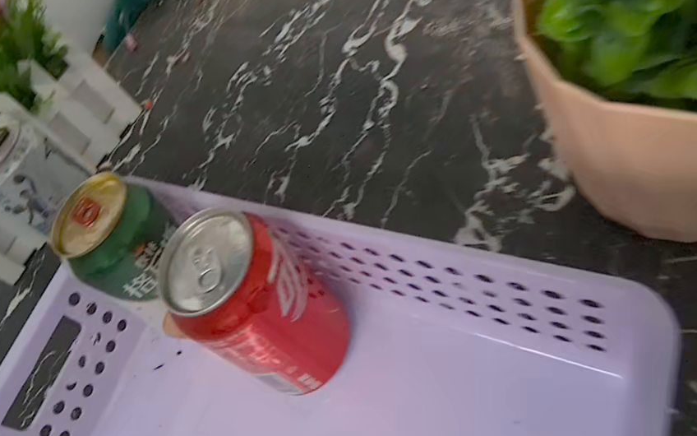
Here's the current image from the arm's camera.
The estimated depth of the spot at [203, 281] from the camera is 26.7 centimetres.
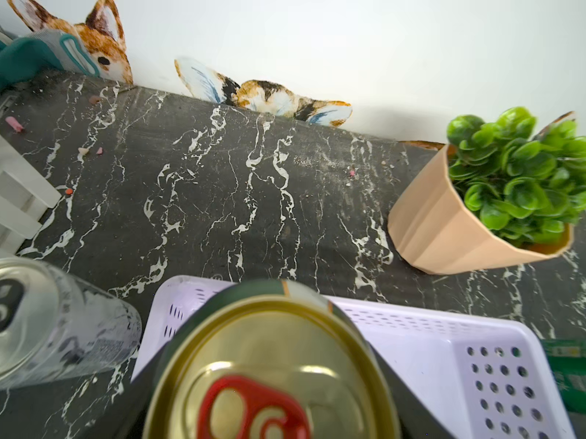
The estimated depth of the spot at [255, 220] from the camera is 31.6 centimetres.
